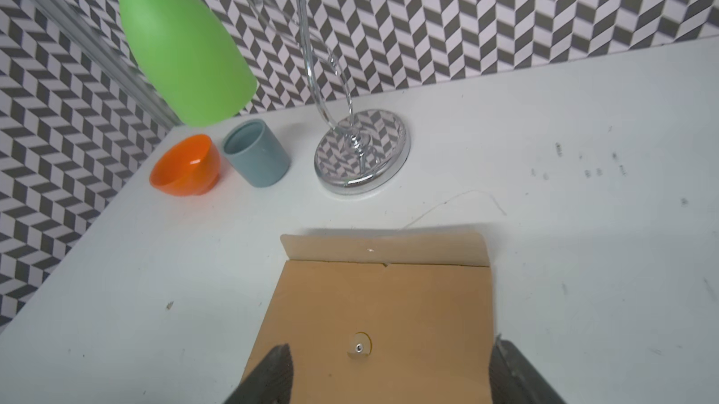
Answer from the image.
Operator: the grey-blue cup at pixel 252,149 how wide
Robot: Approximately 10.0 cm.
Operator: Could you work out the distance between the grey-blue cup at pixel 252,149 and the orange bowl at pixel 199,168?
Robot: Approximately 11.5 cm.
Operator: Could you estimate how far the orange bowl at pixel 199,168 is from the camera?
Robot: Approximately 47.2 cm.
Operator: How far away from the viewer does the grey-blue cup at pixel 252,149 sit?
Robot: Approximately 42.5 cm.
